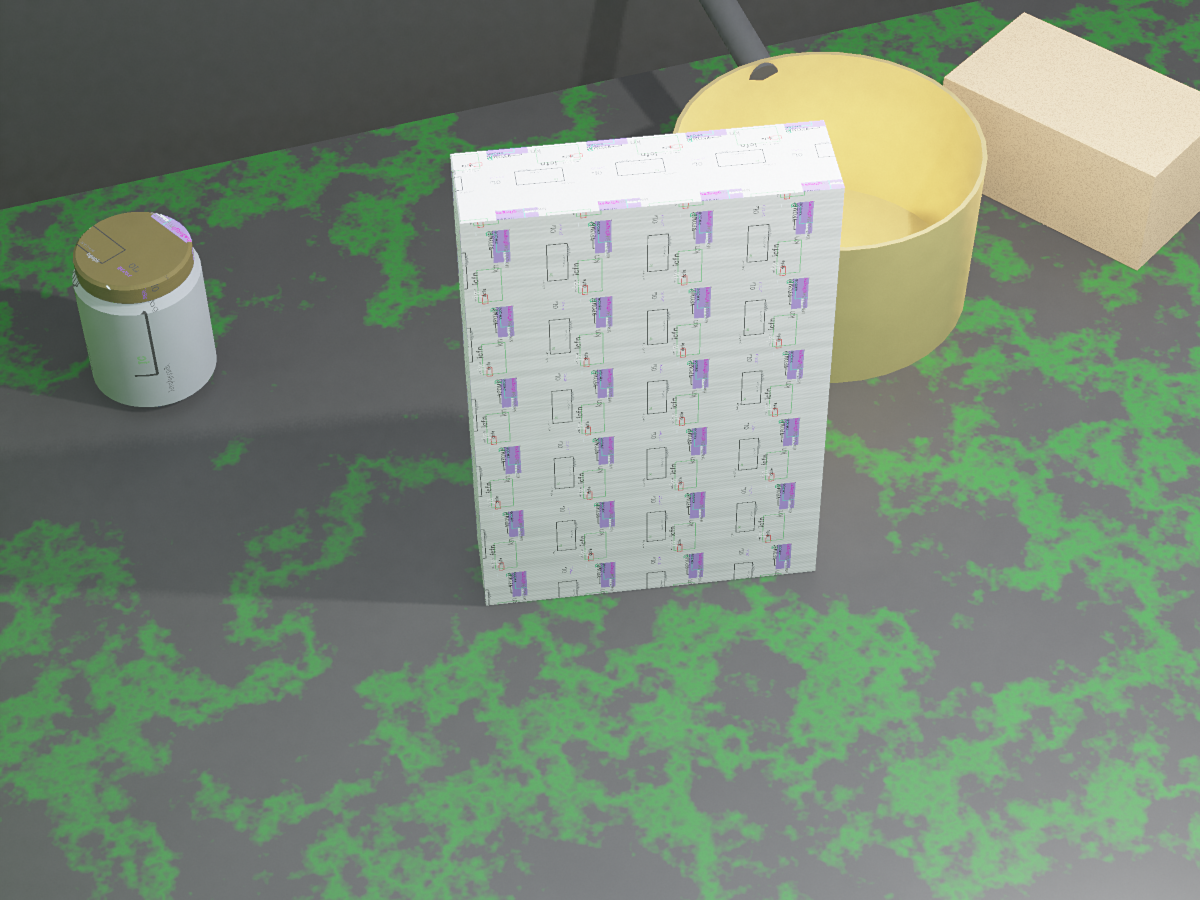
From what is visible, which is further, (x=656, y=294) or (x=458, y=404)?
(x=458, y=404)

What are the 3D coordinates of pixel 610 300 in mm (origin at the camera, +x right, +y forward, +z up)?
(5, 1287, 78)

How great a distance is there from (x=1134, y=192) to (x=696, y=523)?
1.338ft

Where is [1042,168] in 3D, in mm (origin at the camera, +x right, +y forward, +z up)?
(297, 1652, 189)

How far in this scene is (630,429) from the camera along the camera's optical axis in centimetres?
135.8

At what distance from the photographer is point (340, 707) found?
4.584 ft

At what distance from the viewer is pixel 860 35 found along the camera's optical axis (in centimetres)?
183.4

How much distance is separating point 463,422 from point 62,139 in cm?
40.5

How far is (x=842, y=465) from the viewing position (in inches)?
60.04

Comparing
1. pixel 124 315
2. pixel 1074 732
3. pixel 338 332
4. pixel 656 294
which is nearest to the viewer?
pixel 656 294

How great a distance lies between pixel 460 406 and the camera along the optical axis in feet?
5.136

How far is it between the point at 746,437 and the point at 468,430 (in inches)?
9.50

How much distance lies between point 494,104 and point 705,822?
64.8cm

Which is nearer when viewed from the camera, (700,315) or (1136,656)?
(700,315)

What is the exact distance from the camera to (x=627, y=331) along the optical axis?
1305 mm

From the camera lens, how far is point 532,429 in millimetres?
1348

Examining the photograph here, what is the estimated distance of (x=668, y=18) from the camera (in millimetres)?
1845
